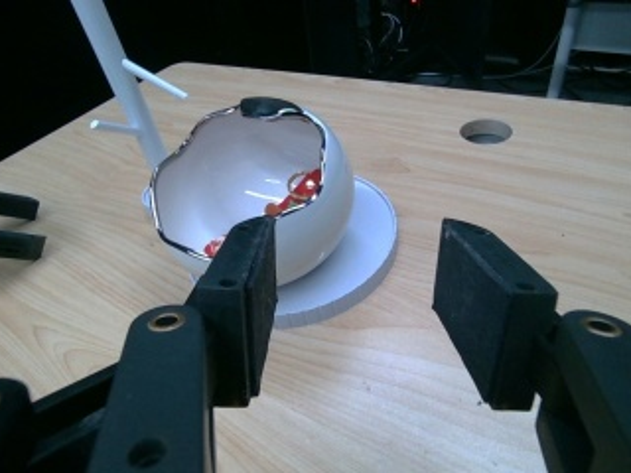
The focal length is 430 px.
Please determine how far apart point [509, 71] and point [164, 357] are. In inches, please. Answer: Taking depth into account, point [509, 71] and point [164, 357] are 84.3 inches apart.
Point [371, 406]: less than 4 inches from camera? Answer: No
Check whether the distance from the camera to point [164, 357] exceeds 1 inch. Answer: Yes
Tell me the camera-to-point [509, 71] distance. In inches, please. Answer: The range from the camera to point [509, 71] is 73.5 inches.
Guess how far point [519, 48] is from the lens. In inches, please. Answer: From the lens, point [519, 48] is about 73.8 inches away.
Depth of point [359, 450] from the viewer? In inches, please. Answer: From the viewpoint of this photo, point [359, 450] is 8.9 inches away.
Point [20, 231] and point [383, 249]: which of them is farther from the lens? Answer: As for point [20, 231] and point [383, 249], the farther away is point [20, 231].
